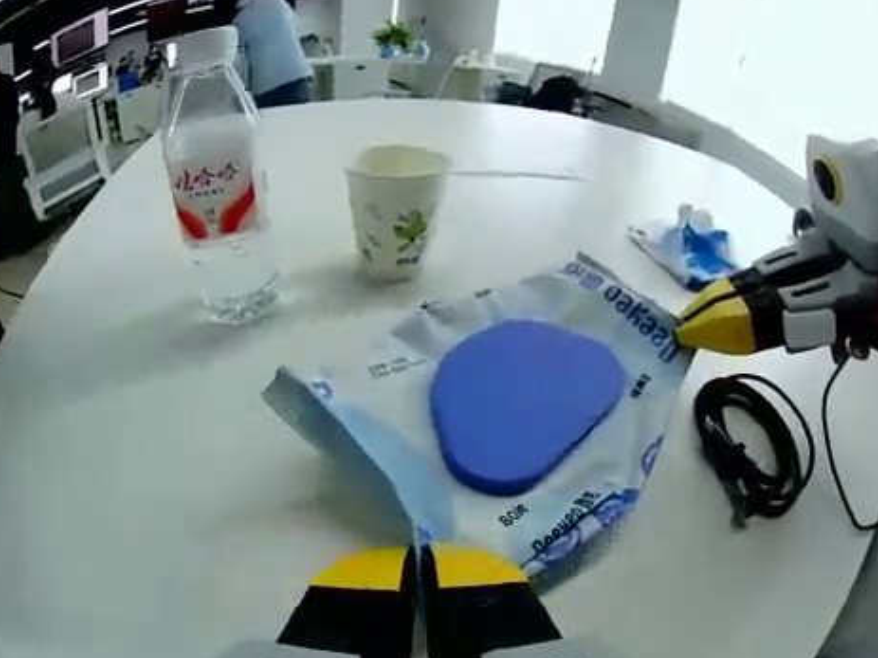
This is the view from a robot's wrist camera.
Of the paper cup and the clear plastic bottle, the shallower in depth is the clear plastic bottle.
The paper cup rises 8.1 cm from the table.
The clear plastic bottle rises 16.0 cm from the table.
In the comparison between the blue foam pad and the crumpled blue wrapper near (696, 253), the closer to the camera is the blue foam pad.
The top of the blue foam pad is 3.2 cm above the table.
